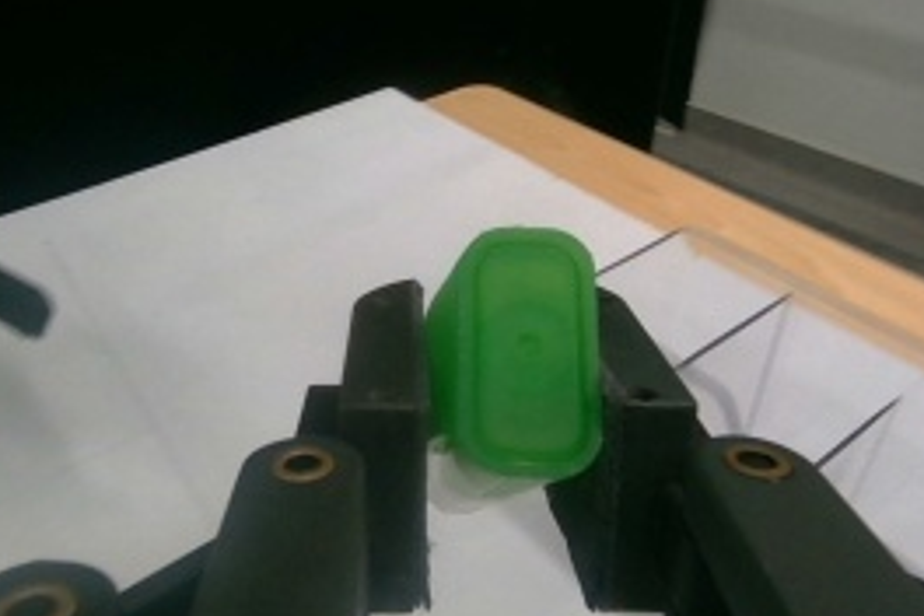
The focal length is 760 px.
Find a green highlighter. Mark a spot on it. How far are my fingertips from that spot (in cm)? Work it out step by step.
Where the fingertips would meet: at (475, 344), depth ≈ 11.2 cm
Green highlighter: at (512, 316), depth ≈ 8.5 cm
Forward = object depth - fingertip depth = 8.5 - 11.2 = -2.7 cm
Right of the fingertips ≈ 0.2 cm
Down from the fingertips ≈ -0.5 cm
Straight-line distance = sqrt(forward^2 + right^2 + down^2) = sqrt((-2.7)^2 + 0.2^2 + (-0.5)^2) = 2.8 cm
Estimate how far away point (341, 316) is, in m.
0.41
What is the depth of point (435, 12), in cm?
110.3
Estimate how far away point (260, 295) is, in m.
0.42
